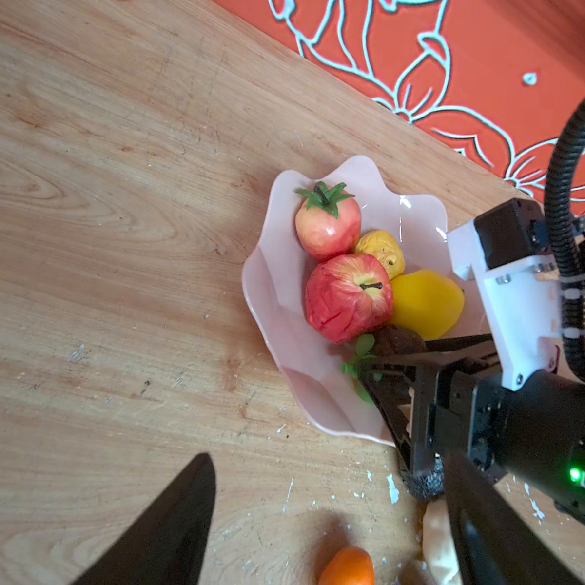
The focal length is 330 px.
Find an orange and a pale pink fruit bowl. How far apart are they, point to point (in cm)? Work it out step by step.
Orange: at (348, 566), depth ~ 21.5 cm
Pale pink fruit bowl: at (282, 283), depth ~ 27.4 cm
Offset in the image plane ~ 18.1 cm
Depth offset = 27.4 - 21.5 = 5.9 cm
Straight-line distance = sqrt(offset in the image plane**2 + depth offset**2) = sqrt(18.1**2 + 5.9**2) = 19.0 cm
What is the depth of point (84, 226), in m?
0.26
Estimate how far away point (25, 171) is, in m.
0.26
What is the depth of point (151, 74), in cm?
34.4
